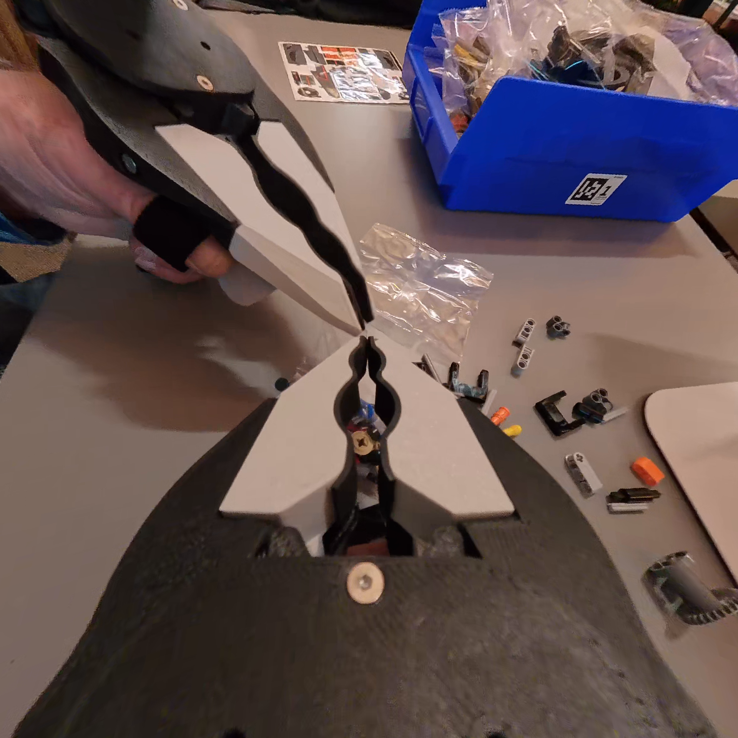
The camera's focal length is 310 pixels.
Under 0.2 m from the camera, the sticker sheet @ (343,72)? Nope.
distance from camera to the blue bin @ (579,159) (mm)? 255 mm, roughly.
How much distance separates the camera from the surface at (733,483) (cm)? It's about 19.5 cm away.
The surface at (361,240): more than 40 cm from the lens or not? Nope.
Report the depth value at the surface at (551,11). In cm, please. It's roughly 21.6 cm from the lens.
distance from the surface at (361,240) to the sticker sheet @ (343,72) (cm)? I'd say 30.7 cm.
